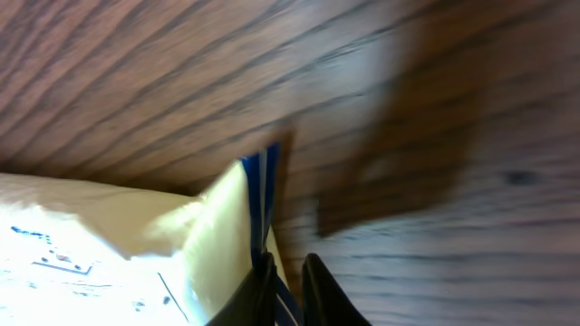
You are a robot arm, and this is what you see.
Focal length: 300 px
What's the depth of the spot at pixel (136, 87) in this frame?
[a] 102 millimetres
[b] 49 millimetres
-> [a]
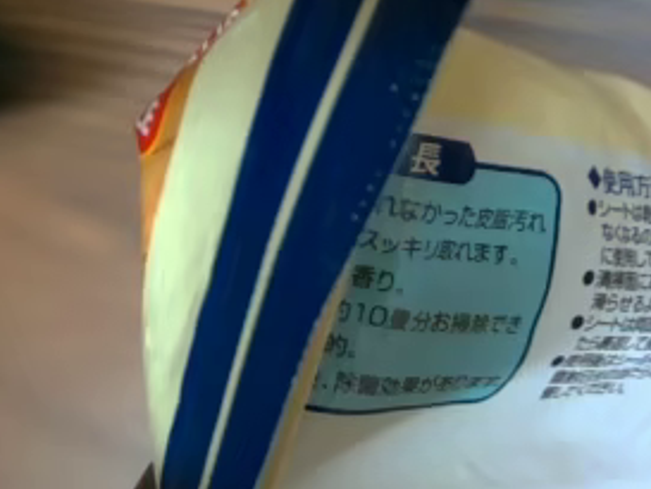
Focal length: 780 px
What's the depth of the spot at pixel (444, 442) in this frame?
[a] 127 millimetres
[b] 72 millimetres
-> [a]
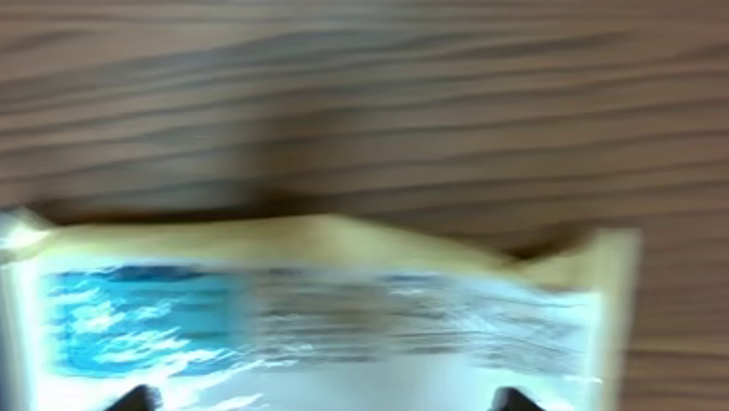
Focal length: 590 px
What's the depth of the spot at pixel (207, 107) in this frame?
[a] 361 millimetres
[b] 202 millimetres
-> [b]
